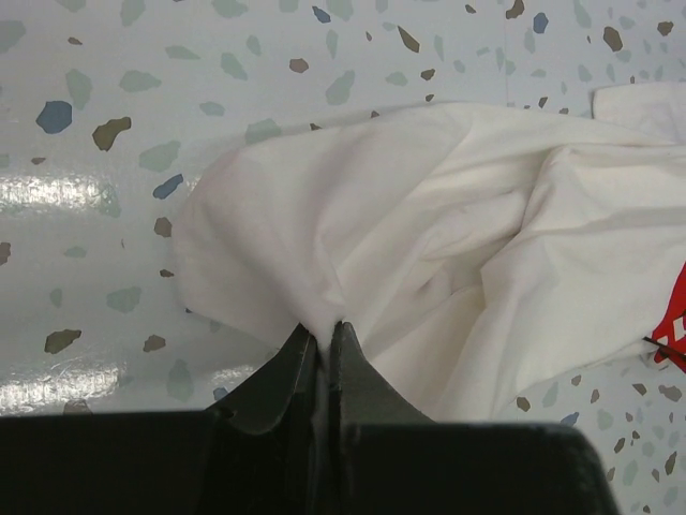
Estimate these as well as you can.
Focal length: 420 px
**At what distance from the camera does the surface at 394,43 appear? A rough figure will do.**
0.24 m from the camera.

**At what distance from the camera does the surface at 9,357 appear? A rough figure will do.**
0.18 m from the camera.

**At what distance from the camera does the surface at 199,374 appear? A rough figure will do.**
0.21 m from the camera.

